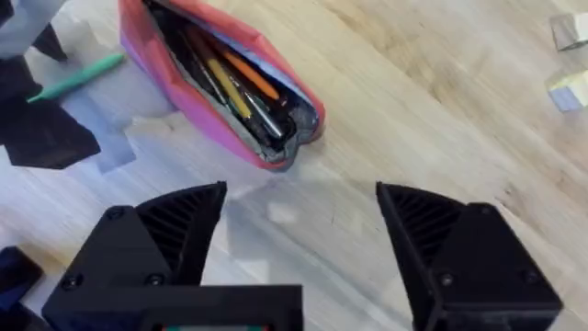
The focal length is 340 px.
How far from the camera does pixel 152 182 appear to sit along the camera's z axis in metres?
0.363

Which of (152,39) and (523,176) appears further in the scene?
(523,176)

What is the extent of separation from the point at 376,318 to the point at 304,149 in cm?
20.7

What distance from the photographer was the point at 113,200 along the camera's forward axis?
0.360 m

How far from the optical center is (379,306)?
37.9cm

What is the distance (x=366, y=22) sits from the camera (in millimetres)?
382

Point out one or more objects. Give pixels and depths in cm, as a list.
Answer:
- bag [216,87]: 33.5 cm

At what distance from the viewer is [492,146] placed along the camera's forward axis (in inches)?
15.36

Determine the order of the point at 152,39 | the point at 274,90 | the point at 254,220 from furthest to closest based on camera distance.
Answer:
the point at 254,220 → the point at 274,90 → the point at 152,39

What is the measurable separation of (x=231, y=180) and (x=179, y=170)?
0.188 feet

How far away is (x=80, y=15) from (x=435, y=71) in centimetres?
39.6

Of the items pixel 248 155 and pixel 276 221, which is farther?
pixel 276 221

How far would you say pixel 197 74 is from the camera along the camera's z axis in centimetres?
33.4

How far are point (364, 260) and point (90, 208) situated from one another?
11.92 inches

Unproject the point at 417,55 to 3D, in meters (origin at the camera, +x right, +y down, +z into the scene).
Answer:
(0.137, -0.121, 0.385)

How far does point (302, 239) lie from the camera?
14.70 inches

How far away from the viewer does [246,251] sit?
36.9 centimetres

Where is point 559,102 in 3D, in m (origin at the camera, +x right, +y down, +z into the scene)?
(0.304, -0.068, 0.391)
